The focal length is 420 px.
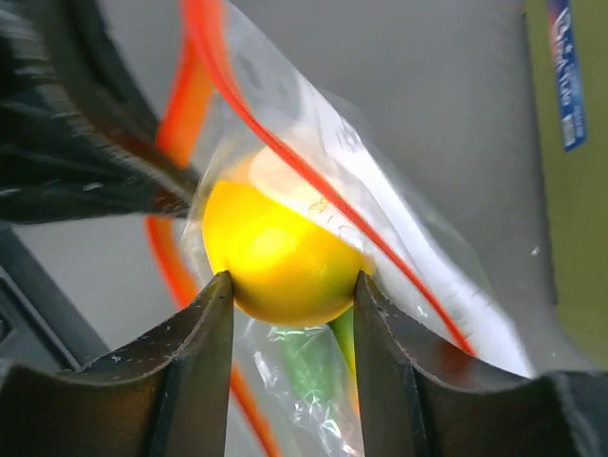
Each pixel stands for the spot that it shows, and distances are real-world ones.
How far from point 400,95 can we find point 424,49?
1.76 inches

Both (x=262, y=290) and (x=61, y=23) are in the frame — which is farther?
(x=262, y=290)

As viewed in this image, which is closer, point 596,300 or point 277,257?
point 277,257

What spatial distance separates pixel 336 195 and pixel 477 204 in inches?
9.06

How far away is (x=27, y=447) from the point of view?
4.0 cm

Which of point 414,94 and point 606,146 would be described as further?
point 414,94

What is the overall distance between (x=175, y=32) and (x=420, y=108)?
22.4 cm

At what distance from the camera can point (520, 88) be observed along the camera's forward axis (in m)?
0.336

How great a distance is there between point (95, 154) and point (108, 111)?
0.052 ft

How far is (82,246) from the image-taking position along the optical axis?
0.358 meters

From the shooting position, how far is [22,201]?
0.468 ft

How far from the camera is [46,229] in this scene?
14.27 inches

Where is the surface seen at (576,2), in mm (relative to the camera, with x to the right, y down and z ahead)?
(158, -131, 239)

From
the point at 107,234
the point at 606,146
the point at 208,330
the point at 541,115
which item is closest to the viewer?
the point at 208,330

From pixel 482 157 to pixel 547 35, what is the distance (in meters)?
0.094

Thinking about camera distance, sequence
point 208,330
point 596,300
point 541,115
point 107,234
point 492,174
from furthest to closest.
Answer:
point 107,234
point 492,174
point 541,115
point 596,300
point 208,330

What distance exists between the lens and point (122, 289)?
35.1 cm

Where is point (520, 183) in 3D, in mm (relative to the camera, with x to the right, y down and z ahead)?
(170, -35, 328)

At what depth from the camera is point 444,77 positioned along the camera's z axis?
0.343 meters

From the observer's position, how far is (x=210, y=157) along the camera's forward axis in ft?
0.525

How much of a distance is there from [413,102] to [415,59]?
0.037 metres

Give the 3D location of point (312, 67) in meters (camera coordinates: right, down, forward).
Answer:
(0.007, -0.136, 0.355)

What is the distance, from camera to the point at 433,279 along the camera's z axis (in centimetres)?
14.4
